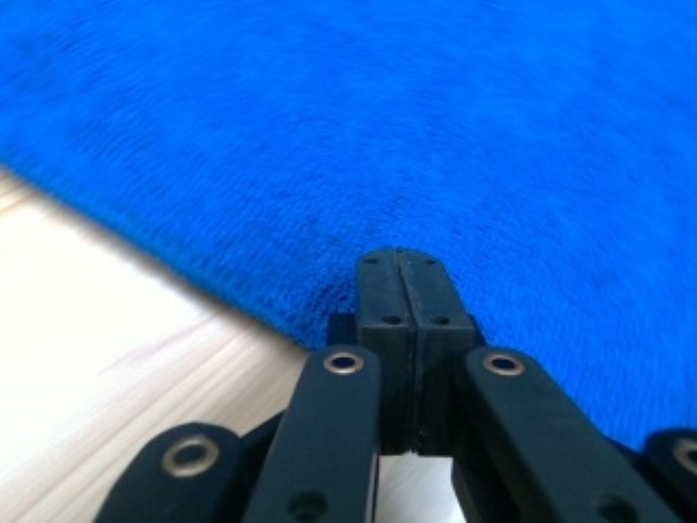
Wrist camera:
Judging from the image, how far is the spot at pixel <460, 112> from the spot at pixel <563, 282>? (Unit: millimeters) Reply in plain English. Straight line: 68 millimetres.
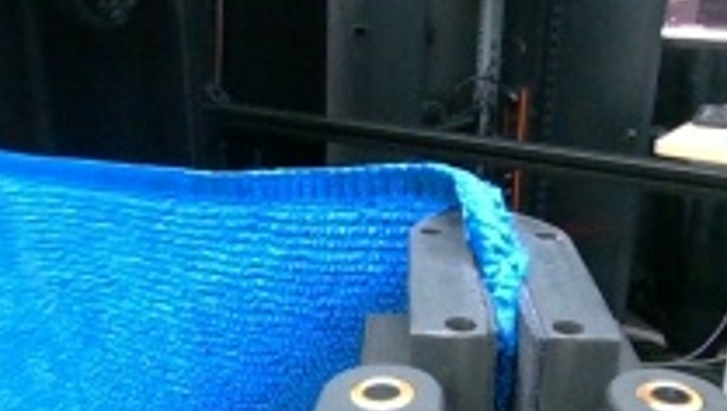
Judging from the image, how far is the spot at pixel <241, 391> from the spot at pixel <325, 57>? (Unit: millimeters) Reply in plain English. Straight line: 1370 millimetres.
